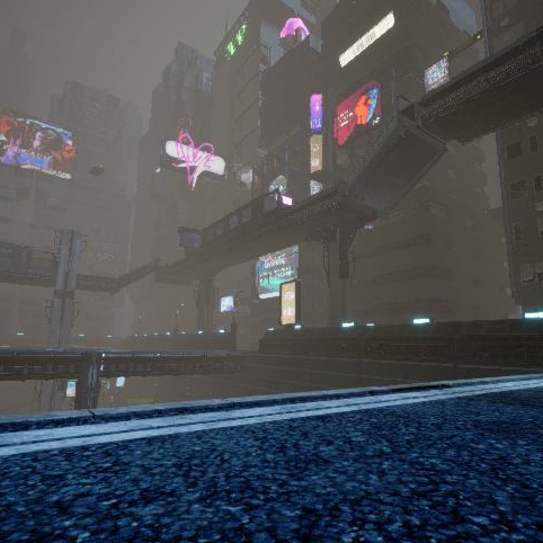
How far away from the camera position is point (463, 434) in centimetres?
242

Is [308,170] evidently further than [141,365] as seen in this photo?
Yes

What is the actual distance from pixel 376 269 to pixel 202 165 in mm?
50670

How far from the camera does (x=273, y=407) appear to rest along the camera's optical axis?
140 inches

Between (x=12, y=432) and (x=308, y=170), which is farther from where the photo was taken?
(x=308, y=170)

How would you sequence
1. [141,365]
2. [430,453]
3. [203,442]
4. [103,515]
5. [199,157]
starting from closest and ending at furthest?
[103,515]
[430,453]
[203,442]
[141,365]
[199,157]

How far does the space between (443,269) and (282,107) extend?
3493 cm

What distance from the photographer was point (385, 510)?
4.14 feet

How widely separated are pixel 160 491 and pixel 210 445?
0.68 meters

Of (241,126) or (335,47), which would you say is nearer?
(335,47)

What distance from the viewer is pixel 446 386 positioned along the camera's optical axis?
222 inches

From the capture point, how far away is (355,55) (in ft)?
138

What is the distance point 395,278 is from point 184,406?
34388 mm

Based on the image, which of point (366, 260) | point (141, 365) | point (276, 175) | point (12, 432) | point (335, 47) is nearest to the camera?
point (12, 432)

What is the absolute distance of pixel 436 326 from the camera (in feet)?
63.5

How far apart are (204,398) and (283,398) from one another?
38.2m

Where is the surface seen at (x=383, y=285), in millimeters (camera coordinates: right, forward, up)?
(10788, 34531, -1371)

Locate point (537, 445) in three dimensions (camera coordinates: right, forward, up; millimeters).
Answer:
(1631, 2160, -1066)

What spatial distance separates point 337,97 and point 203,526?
157 feet

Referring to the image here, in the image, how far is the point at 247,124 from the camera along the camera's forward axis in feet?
242

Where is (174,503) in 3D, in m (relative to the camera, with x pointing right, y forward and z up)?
(-0.36, 1.30, -0.85)

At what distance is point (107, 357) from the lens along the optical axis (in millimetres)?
26297

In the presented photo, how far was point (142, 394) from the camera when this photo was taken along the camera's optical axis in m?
56.1
